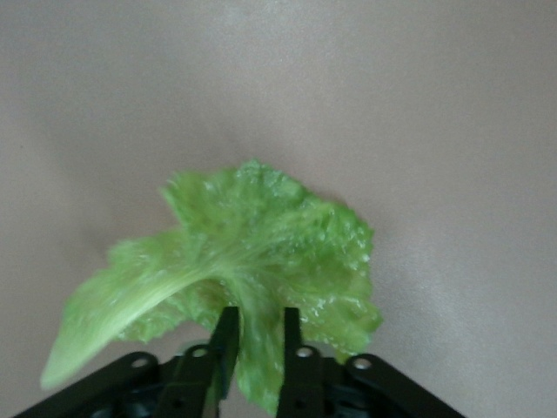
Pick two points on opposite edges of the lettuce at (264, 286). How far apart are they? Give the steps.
True size: about 13.5 cm
Edge pixels: (104, 269), (369, 298)
Size in the image = sqrt((369 - 104)^2 + (298 - 269)^2) = 267 px
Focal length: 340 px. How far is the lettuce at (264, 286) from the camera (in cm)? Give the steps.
Depth = focal length * true size / size in the image = 340 * 13.5 / 267 = 17.2 cm
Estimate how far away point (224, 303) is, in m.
0.164
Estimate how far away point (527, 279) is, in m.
0.197
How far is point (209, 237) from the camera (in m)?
0.167
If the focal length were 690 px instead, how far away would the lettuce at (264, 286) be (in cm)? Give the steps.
Depth = focal length * true size / size in the image = 690 * 13.5 / 267 = 34.9 cm
